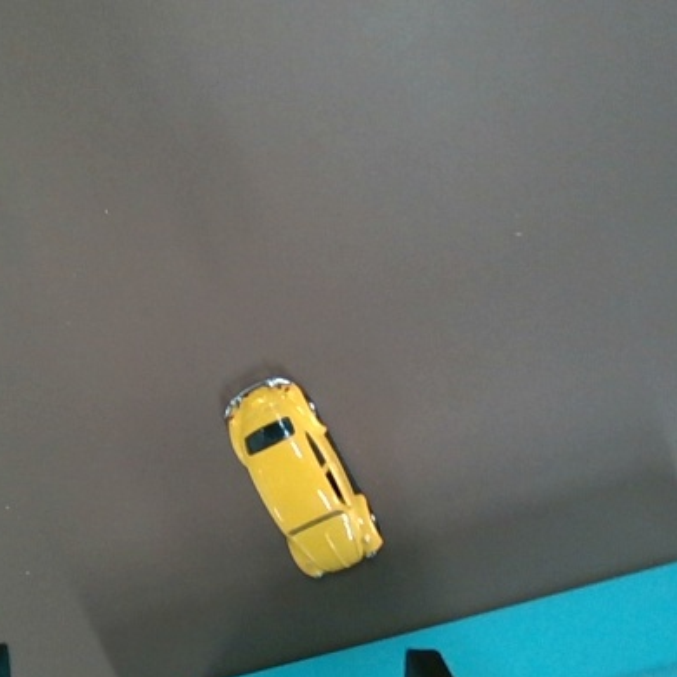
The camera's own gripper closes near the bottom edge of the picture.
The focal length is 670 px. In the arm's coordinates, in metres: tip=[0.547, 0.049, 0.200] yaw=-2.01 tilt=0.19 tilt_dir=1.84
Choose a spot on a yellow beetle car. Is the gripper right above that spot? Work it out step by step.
Yellow beetle car: at (282, 443)
Where the gripper would land: (283, 457)
Error right in the image ≈ -0.001 m
Error up in the image ≈ 0.006 m
Image right, in the arm's axes = (cos(yaw), sin(yaw)) = (cos(-2.01), sin(-2.01)) = (-0.425, -0.905)
Image up, in the arm's axes = (-sin(yaw), cos(yaw)) = (0.905, -0.425)
Move = error right × image right + error up × image up = -0.001 × (-0.425, -0.905) + 0.006 × (0.905, -0.425) = (0.006, -0.002) m
Goal = tip + move = (0.547, 0.049) + (0.006, -0.002) = (0.553, 0.047) m
Length of the move = √(0.006² + (-0.002)²) = 0.006 m
Lined up (within 0.02 m)? 0.006 < 0.02, so yes
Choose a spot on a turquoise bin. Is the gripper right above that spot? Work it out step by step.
Turquoise bin: at (672, 669)
Where the gripper would land: (283, 457)
Error right in the image ≈ 0.162 m
Error up in the image ≈ -0.067 m
Image right, in the arm's axes = (cos(yaw), sin(yaw)) = (cos(-2.01), sin(-2.01)) = (-0.425, -0.905)
Image up, in the arm's axes = (-sin(yaw), cos(yaw)) = (0.905, -0.425)
Move = error right × image right + error up × image up = 0.162 × (-0.425, -0.905) + (-0.067) × (0.905, -0.425) = (-0.129, -0.118) m
Goal = tip + move = (0.547, 0.049) + (-0.129, -0.118) = (0.418, -0.069) m
Length of the move = √((-0.129)² + (-0.118)²) = 0.175 m
Lined up (within 0.02 m)? 0.175 ≥ 0.02, so no
